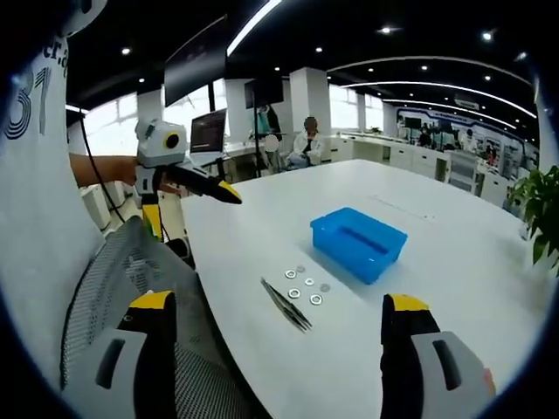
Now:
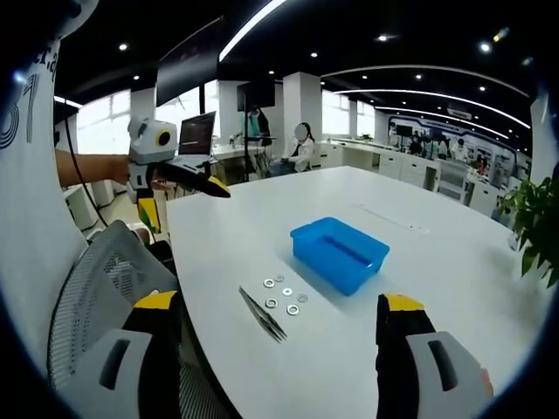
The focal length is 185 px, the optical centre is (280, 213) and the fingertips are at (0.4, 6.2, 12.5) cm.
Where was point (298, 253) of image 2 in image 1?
[318, 244]
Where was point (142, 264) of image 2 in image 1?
[159, 261]
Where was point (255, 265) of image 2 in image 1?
[275, 258]
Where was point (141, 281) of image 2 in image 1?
[157, 278]
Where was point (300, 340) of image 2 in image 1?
[323, 329]
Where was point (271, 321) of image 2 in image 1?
[295, 311]
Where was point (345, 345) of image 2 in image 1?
[368, 333]
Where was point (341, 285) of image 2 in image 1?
[361, 274]
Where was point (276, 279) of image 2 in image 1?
[297, 270]
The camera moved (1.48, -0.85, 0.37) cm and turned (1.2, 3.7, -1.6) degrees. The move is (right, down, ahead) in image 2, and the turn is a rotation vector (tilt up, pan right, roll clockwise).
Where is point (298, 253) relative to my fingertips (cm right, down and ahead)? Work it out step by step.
Same point in image 1: (318, 244)
Lens distortion: small
Without the rotation = (318, 244) rotated by (-1.2, -3.7, 1.6) degrees = (305, 249)
Disparity in x = 305 - 298 = 7 px, too small to triangulate
Depth by eye ≈ 36.1 cm
Right of the camera ≈ 3.5 cm
Down from the camera ≈ 8.0 cm
Offset = (right, down, depth) - fingertips = (3.5, 8.0, 36.1) - (0.4, 6.2, 12.5) = (3.1, 1.8, 23.6) cm
Between the fingers? no
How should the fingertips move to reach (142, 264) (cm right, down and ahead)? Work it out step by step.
Same point in image 1: (159, 261)
Lens distortion: too large to triangulate
Depth by eye ≈ 23.9 cm
Right of the camera ≈ -23.3 cm
Down from the camera ≈ 8.5 cm
Offset = (right, down, depth) - fingertips = (-23.3, 8.5, 23.9) - (0.4, 6.2, 12.5) = (-23.7, 2.3, 11.4) cm
Between the fingers? no
